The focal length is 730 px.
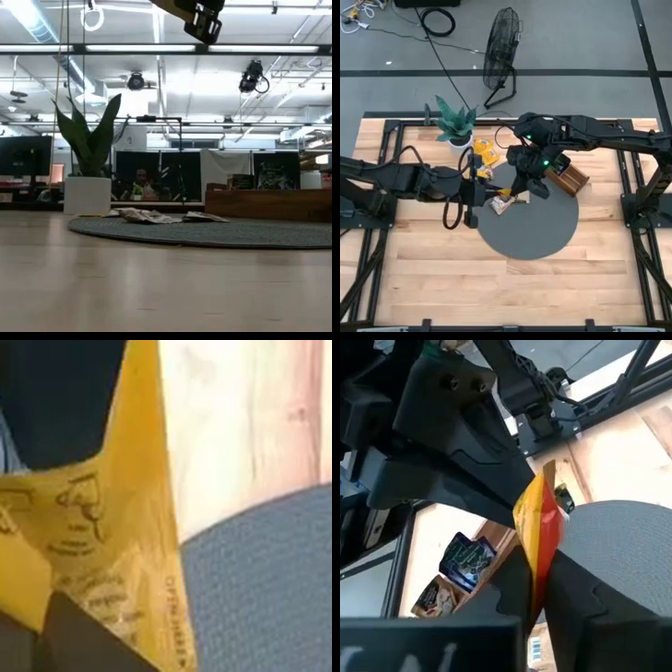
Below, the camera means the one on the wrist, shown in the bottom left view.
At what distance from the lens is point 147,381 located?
106 mm

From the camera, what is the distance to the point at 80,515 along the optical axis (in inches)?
4.09

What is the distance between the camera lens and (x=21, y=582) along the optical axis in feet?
0.301

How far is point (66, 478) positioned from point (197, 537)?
11.83 inches

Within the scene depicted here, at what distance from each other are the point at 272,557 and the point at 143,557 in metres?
0.277

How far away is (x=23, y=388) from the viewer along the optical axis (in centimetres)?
9.1

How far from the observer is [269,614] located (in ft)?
1.235

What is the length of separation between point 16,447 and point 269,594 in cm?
29.6

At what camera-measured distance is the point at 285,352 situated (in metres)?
0.422

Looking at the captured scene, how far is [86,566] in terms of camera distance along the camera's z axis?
10.8 cm

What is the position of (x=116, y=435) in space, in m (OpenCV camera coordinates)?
(-0.007, -0.010, 0.104)

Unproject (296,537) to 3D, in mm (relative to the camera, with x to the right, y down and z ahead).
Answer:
(59, 15, 386)

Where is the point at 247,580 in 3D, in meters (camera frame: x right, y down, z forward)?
(0.037, 0.037, 0.385)

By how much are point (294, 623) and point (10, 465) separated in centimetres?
29.5

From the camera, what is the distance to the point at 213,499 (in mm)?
406

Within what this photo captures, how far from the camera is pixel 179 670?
12.2 cm
